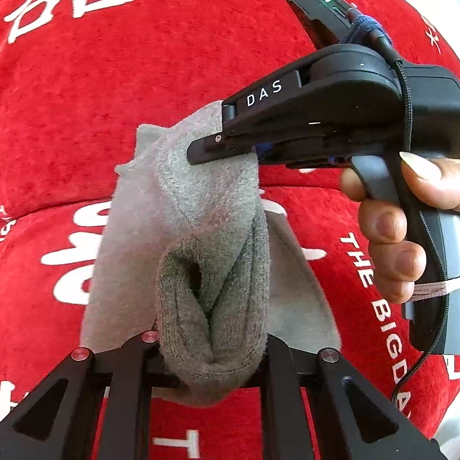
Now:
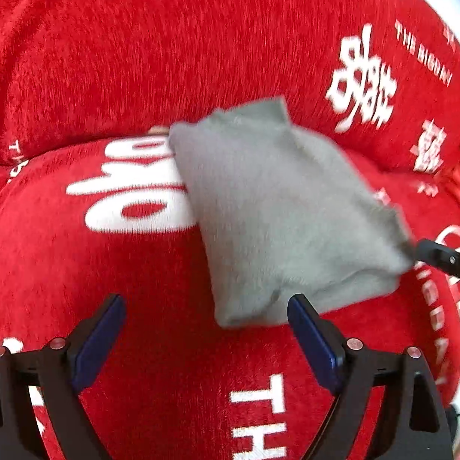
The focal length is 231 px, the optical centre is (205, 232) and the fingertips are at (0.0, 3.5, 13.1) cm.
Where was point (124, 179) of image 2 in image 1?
[86, 251]
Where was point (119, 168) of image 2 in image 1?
[83, 239]
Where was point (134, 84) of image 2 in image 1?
[86, 160]
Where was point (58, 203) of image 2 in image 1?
[37, 273]
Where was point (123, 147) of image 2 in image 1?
[88, 214]
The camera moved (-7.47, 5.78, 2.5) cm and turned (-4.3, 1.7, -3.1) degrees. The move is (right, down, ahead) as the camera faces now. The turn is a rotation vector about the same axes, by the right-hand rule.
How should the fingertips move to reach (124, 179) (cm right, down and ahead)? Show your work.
Match in image 1: (86, 251)
Lens distortion: too large to triangulate
Depth by eye ≈ 24.8 cm
Right of the camera ≈ -9.3 cm
Down from the camera ≈ -6.0 cm
From the fingertips = (right, down, depth) − fingertips = (-9.3, -6.0, 24.8) − (0.0, 3.5, 13.1) = (-9.3, -9.5, 11.7) cm
Between the fingers? no
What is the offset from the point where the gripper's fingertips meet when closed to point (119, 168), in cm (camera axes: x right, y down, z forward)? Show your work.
Match in image 1: (83, 239)
Lens distortion: too large to triangulate
Depth by eye ≈ 26.3 cm
Right of the camera ≈ -10.7 cm
Down from the camera ≈ -7.9 cm
From the fingertips = (right, down, depth) − fingertips = (-10.7, -7.9, 26.3) − (0.0, 3.5, 13.1) = (-10.7, -11.4, 13.2) cm
Between the fingers? no
